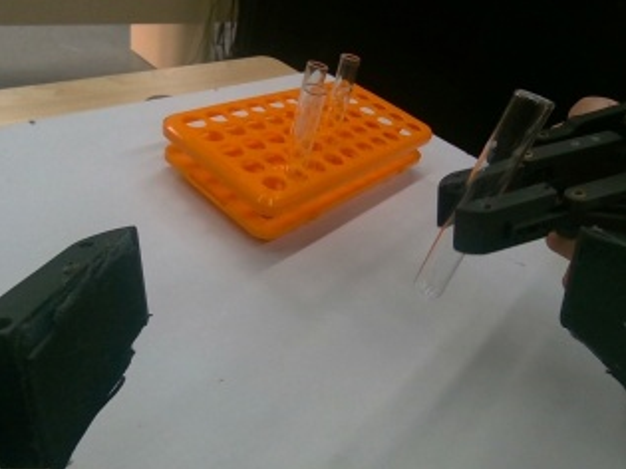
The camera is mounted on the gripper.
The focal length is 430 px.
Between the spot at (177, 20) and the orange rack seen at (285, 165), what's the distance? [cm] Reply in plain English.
Straight line: 165.6 centimeters.
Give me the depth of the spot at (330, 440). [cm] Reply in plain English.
Around 22.2 centimeters.
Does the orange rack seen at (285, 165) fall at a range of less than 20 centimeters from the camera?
No.
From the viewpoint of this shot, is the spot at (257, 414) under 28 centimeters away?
Yes.
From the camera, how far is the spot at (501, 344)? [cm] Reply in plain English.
Close to 30.4 centimeters.
